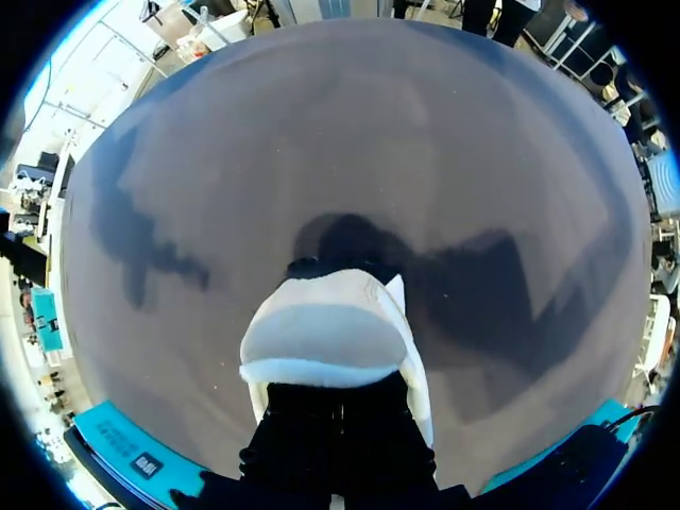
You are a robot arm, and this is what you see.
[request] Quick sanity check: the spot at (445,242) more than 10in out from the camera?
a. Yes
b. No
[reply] b. No
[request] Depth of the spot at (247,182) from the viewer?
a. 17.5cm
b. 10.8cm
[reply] a. 17.5cm
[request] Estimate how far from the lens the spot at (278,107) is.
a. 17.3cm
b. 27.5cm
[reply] a. 17.3cm
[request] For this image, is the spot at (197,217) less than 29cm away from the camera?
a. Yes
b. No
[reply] a. Yes
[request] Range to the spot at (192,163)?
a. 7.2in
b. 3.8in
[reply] a. 7.2in
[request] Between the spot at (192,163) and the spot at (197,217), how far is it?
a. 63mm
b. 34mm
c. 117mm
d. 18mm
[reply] a. 63mm
